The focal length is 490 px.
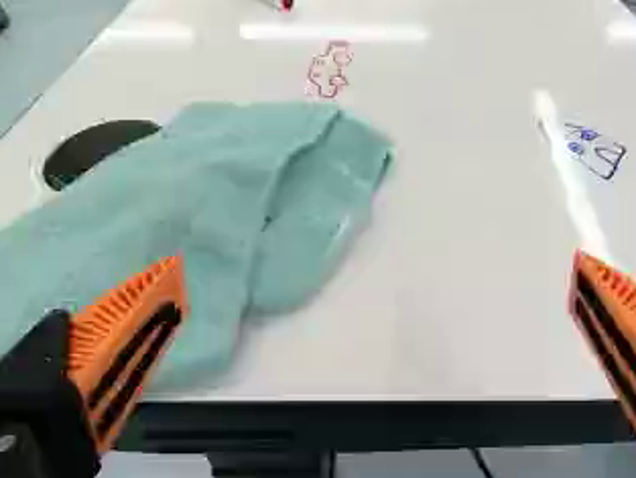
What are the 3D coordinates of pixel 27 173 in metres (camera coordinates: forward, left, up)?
(0.353, 0.197, 0.047)

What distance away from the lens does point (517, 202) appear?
0.315 metres

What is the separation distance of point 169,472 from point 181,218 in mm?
835

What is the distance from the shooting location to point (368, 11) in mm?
527

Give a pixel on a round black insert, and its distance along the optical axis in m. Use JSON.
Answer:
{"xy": [100, 149], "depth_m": 0.355}

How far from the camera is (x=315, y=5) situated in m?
0.545

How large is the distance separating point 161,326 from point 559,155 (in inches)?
11.81

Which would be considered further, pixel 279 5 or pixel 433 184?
pixel 279 5

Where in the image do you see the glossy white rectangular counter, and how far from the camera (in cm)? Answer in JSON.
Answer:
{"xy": [458, 304], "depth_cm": 26.9}

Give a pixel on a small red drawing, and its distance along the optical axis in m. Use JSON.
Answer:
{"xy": [328, 72], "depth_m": 0.443}

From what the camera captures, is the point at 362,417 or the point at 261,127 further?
the point at 261,127

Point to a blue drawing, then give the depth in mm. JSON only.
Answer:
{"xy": [594, 149], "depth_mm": 345}

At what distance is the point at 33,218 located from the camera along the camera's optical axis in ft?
0.960

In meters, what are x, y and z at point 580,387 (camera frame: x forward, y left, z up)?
(0.234, -0.127, -0.071)

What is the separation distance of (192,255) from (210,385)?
0.066m

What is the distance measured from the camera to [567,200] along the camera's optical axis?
12.31 inches

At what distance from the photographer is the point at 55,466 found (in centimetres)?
12.9

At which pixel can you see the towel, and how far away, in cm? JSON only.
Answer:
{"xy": [204, 212], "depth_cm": 28.1}

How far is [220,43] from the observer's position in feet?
1.609

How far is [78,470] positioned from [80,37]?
8.196 ft

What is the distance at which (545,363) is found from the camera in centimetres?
24.4

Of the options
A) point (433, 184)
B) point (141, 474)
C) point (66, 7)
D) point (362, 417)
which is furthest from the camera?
point (66, 7)
